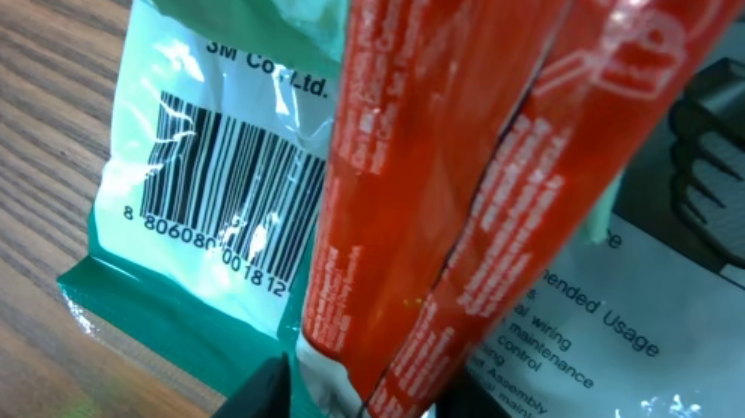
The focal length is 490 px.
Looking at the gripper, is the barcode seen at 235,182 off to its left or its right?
left
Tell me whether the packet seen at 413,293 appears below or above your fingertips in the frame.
above
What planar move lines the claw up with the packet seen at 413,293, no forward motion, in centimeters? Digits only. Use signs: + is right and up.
[+0.7, +3.6]
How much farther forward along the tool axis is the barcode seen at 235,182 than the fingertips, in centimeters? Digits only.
1.7
